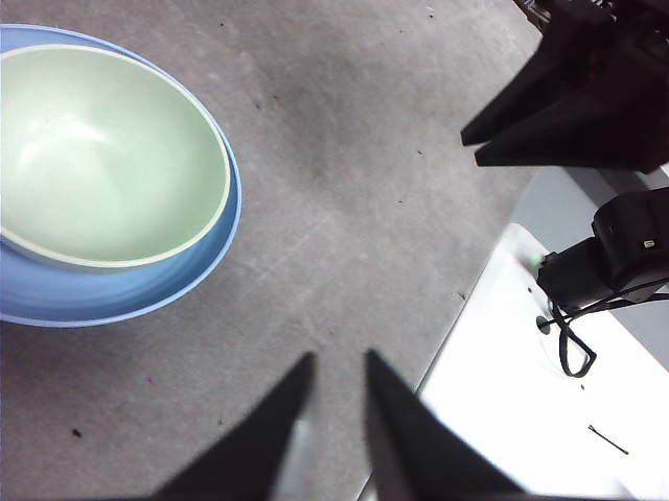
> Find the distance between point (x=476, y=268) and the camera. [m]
Approximately 0.472 m
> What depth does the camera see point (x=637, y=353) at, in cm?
Approximately 56.3 cm
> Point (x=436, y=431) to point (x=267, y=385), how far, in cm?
Approximately 24.2 cm
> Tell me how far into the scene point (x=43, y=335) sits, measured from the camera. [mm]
Approximately 255 mm
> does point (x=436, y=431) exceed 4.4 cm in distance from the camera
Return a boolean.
True
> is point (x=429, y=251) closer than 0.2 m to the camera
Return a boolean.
False
